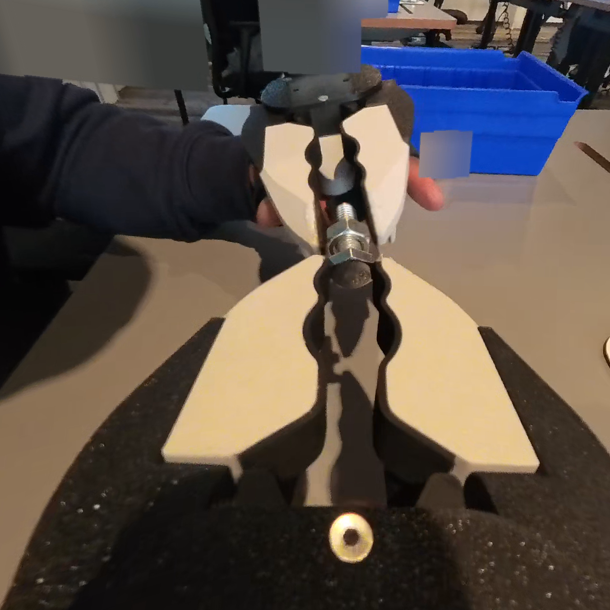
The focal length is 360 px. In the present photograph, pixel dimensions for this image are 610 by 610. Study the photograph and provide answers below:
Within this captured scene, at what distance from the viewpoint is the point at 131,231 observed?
35.1 cm

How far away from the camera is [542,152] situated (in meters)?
0.397

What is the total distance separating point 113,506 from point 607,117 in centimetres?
83.8

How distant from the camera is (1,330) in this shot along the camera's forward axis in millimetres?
301

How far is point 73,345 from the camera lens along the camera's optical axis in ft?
0.922

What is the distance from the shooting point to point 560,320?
0.865ft

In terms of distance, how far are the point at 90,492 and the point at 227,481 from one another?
0.021 meters

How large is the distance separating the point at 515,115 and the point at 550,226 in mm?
133

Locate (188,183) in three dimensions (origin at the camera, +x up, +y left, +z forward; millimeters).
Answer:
(102, 92, 305)

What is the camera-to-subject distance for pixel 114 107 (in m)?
0.328

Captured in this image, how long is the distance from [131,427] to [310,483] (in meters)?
0.152

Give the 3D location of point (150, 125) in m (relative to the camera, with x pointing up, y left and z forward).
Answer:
(0.154, 0.127, 0.316)

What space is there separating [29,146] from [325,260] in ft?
1.037

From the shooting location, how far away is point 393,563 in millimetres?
49

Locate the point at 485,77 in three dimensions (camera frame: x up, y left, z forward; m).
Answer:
(0.353, -0.281, 0.508)

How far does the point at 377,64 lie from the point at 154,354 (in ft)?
1.717

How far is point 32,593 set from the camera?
2.14 inches

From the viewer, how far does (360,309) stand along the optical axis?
0.939 feet
